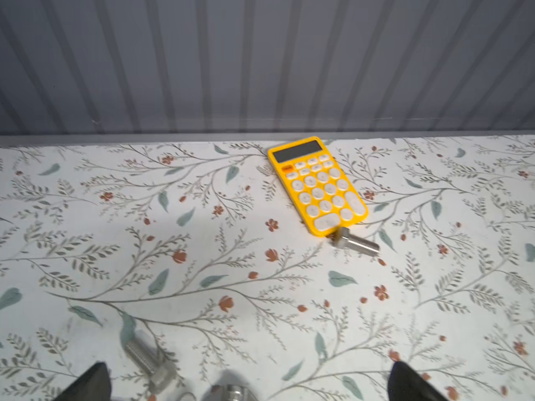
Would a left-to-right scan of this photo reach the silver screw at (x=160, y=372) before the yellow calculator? Yes
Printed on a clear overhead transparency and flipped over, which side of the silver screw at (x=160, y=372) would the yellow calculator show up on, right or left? Left
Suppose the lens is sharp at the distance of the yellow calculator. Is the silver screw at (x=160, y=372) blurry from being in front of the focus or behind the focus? In front of the focus
